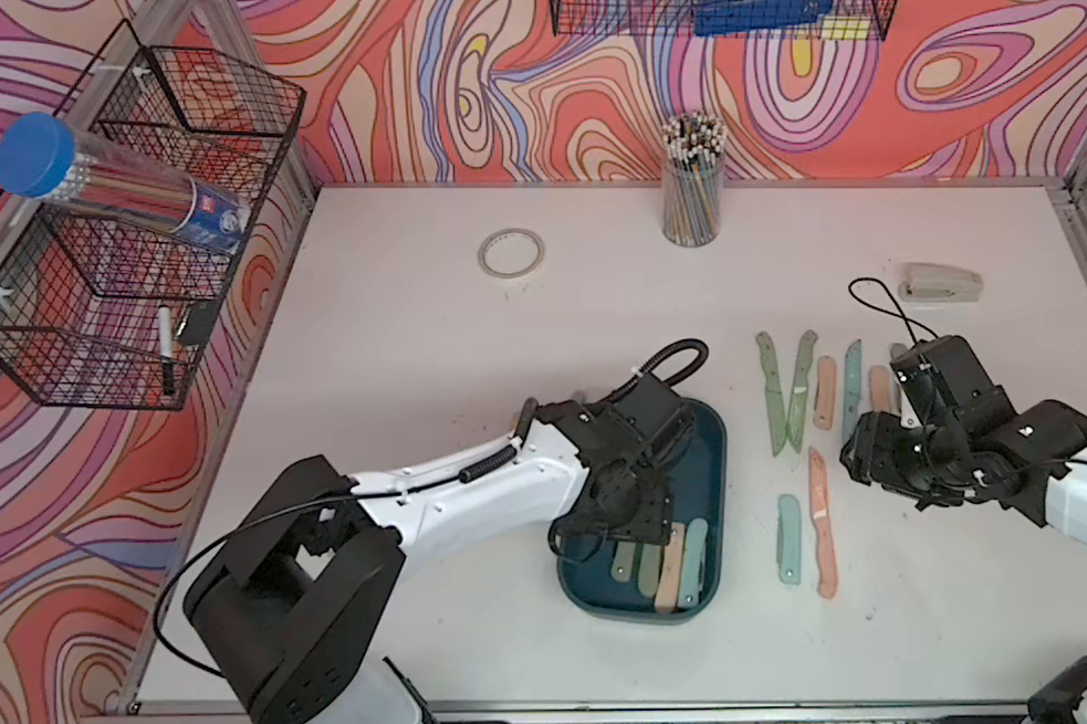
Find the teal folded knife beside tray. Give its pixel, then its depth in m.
(788, 506), 0.910 m
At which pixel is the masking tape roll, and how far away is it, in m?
(509, 253), 1.144 m
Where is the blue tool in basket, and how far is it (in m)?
(751, 9), 0.839 m
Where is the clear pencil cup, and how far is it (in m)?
(692, 186), 1.066 m
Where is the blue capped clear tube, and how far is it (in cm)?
(38, 154), 63.8 cm
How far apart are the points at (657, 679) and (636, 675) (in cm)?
2.2
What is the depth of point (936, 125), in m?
1.19
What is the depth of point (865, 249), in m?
1.16
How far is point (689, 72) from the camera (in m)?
1.12
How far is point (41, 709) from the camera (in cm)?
73.1
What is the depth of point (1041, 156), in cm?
125.0
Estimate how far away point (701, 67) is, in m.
1.12
